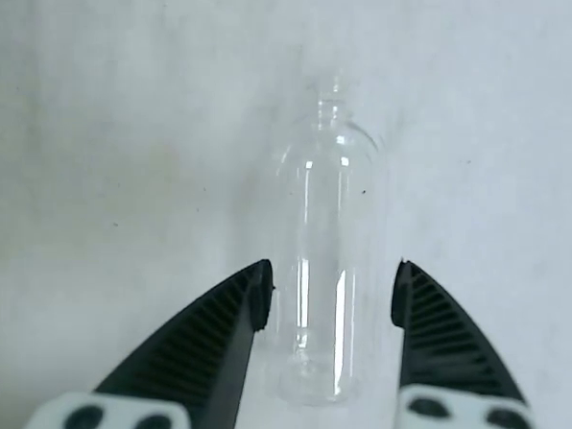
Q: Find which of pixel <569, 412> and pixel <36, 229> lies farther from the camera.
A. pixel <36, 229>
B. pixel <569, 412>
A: B
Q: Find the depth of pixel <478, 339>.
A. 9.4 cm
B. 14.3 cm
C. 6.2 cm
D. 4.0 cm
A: A
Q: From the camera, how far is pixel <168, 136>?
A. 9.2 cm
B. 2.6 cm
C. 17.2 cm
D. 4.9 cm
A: C
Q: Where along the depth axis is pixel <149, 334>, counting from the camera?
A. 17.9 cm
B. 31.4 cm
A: A
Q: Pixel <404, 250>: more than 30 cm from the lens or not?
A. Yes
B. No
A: B
